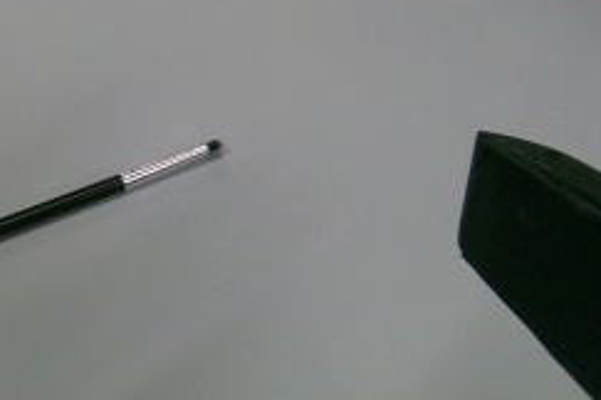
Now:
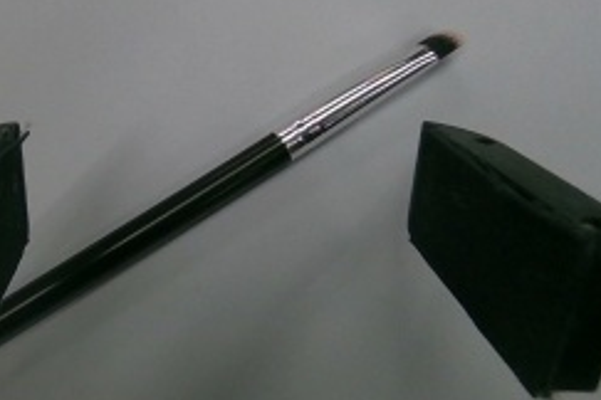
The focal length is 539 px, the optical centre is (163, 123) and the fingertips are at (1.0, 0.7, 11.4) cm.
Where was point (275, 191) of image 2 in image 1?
[112, 207]
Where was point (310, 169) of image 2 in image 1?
[134, 198]
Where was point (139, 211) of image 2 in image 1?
[26, 206]
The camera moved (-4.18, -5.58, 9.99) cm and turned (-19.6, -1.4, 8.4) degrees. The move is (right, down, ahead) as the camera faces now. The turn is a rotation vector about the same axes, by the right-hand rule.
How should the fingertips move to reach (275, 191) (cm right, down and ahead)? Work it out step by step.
Same point in image 1: (112, 207)
Lens distortion: small
Corrected for the turn = (112, 207) rotated by (19.6, 1.4, -8.4) degrees = (124, 27)
Parallax in y = 27 - 191 = -164 px
Pixels from centre = 27 - 123 = -96 px
Depth = (focal length × move down - pixels from centre × move ahead) / parallax = (539 × (-5.58) - (-96) × 9.99) / (-164) = (-3007.62 - (-959.04)) / (-164) = -2048.58 / (-164) = 12.5 cm
Right of the camera = (x - centre x) × depth / focal length = (275 - 163) × 12.5 / 539 = 2.6 cm
Down from the camera = (y - centre y) × depth / focal length = (191 - 123) × 12.5 / 539 = 1.6 cm
From the fingertips = (right, down, depth) - fingertips = (2.6, 1.6, 12.5) - (1.0, 0.7, 11.4) = (1.6, 0.9, 1.1) cm
Between the fingers? maybe
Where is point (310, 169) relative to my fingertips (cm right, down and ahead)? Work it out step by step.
Same point in image 1: (134, 198)
Lens distortion: small
Corrected for the turn = (134, 198) rotated by (19.6, 1.4, -8.4) degrees = (145, 15)
Parallax in x = 145 - 310 = -165 px
Pixels from centre = 145 - 163 = -18 px
Depth = (focal length × move right - pixels from centre × move ahead) / parallax = (539 × (-4.18) - (-18) × 9.99) / (-165) = (-2253.02 - (-179.82)) / (-165) = -2073.2 / (-165) = 12.6 cm
Right of the camera = (x - centre x) × depth / focal length = (310 - 163) × 12.6 / 539 = 3.4 cm
Down from the camera = (y - centre y) × depth / focal length = (169 - 123) × 12.6 / 539 = 1.1 cm
From the fingertips = (right, down, depth) - fingertips = (3.4, 1.1, 12.6) - (1.0, 0.7, 11.4) = (2.4, 0.4, 1.2) cm
Between the fingers? maybe
